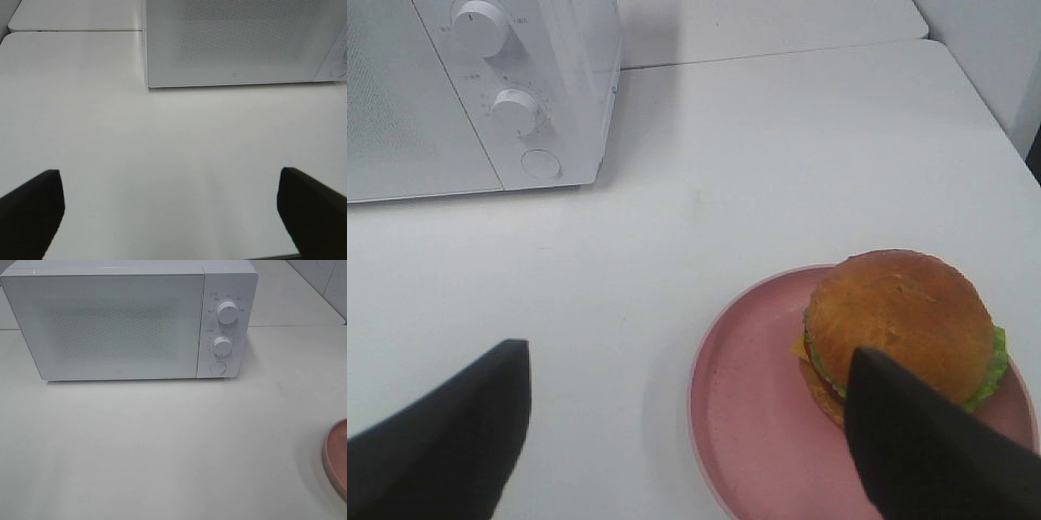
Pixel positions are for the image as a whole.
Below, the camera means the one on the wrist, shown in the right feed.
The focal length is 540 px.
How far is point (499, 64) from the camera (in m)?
0.440
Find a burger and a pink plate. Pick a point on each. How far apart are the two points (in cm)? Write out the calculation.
Burger: at (895, 321), depth ≈ 28.9 cm
Pink plate: at (742, 421), depth ≈ 35.6 cm
Gap in the image plane ≈ 10.7 cm
Depth gap = 35.6 - 28.9 = 6.7 cm
Total distance = sqrt(gap in the image plane^2 + depth gap^2) = sqrt(10.7^2 + 6.7^2) = 12.6 cm
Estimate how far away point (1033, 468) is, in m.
0.080
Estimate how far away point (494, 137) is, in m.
0.493
